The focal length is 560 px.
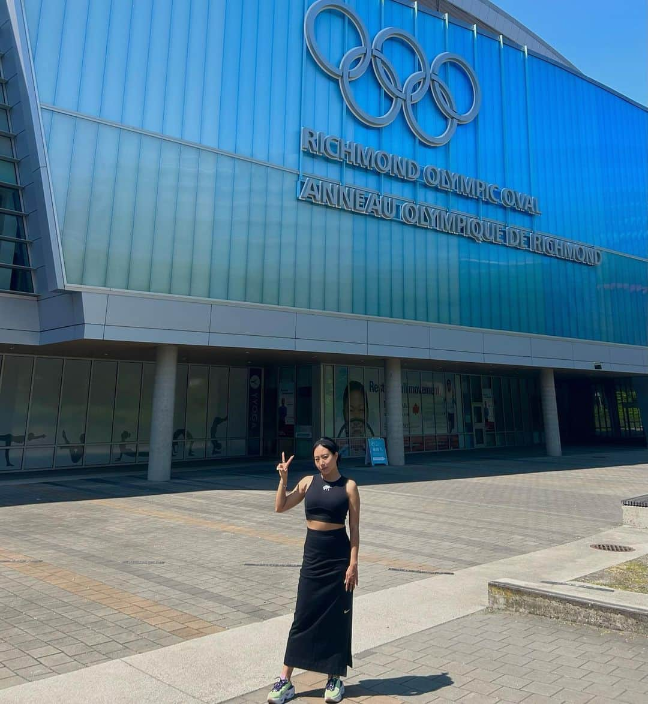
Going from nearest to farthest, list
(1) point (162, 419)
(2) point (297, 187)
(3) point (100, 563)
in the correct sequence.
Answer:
1. (3) point (100, 563)
2. (1) point (162, 419)
3. (2) point (297, 187)

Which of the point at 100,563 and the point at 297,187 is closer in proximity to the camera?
the point at 100,563

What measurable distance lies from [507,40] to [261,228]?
20.6m

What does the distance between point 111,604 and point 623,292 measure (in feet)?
120

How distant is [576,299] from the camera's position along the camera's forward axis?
32719 millimetres

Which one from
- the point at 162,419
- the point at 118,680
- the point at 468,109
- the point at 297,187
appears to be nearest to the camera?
the point at 118,680

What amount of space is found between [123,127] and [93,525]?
522 inches

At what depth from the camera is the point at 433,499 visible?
50.2 ft

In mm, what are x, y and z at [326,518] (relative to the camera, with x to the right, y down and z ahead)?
(21, 1288, 4328)

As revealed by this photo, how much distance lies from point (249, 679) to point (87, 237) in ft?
52.0

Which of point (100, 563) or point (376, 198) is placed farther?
point (376, 198)

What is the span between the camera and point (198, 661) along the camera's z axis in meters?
4.82

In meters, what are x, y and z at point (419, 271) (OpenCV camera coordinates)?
(4.46, -3.76, 26.06)

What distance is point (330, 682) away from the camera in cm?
417

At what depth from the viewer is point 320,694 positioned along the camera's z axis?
4301 mm

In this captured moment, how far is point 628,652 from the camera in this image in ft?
16.6

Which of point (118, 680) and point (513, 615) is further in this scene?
point (513, 615)

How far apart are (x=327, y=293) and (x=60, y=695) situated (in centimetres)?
1940

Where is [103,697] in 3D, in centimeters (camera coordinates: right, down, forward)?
(-164, 256, 415)

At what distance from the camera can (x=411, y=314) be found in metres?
25.5

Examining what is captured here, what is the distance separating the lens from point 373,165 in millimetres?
25047

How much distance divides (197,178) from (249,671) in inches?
709

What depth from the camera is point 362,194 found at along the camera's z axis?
24.6m
